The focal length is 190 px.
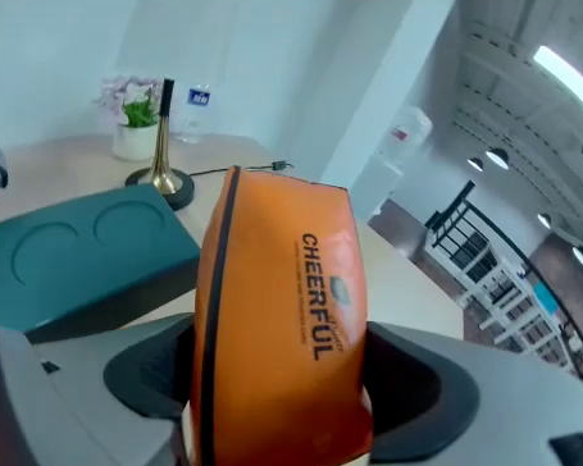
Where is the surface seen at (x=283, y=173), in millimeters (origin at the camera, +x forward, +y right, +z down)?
(589, -24, -187)

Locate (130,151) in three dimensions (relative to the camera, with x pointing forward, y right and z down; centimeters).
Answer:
(33.4, -35.8, -17.7)

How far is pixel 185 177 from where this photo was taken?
13.59 inches

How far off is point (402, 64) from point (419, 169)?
3.626m

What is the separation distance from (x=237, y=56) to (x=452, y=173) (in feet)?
14.577

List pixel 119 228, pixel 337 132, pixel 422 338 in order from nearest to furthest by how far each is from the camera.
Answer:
pixel 422 338
pixel 119 228
pixel 337 132

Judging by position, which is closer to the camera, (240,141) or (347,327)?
(347,327)

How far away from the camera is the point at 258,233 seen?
9.7 centimetres

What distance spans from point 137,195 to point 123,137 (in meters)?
0.252

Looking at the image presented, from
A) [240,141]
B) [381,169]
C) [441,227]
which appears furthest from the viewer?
[441,227]

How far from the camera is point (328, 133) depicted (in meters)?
0.848

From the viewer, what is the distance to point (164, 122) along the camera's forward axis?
23.8 centimetres

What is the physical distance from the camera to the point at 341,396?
0.240ft

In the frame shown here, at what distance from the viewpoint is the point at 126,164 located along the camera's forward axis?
332mm

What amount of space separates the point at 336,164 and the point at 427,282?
28.34 inches

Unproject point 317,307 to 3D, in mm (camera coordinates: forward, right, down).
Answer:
(88, 12, 35)

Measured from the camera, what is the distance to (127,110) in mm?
268

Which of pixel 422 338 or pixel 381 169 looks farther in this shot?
pixel 381 169

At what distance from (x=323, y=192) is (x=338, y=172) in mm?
998

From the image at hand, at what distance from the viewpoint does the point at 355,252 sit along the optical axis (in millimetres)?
107

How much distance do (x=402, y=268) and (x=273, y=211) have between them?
0.457m

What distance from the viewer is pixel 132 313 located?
0.514 ft

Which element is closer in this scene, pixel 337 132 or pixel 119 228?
pixel 119 228
